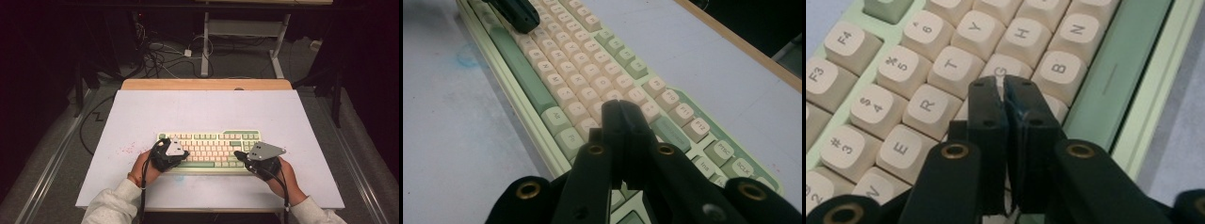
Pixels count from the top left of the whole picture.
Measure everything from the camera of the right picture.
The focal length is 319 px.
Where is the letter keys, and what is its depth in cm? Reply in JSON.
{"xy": [955, 71], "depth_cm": 12.2}
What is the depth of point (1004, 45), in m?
0.124
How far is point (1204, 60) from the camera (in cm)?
13.9
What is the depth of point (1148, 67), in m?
0.119
